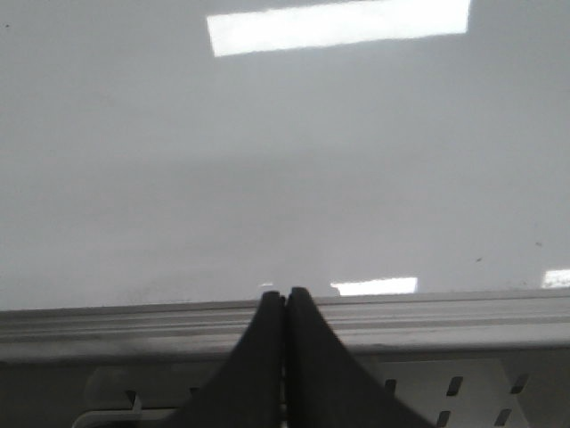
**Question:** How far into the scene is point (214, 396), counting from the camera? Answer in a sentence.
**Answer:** Relative to the camera, point (214, 396) sits at a depth of 6.9cm.

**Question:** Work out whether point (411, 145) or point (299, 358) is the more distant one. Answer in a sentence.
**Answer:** Given point (411, 145) and point (299, 358), the farther one from the lens is point (411, 145).

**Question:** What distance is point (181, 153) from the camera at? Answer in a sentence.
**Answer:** In this image, the depth of point (181, 153) is roughly 20.9cm.

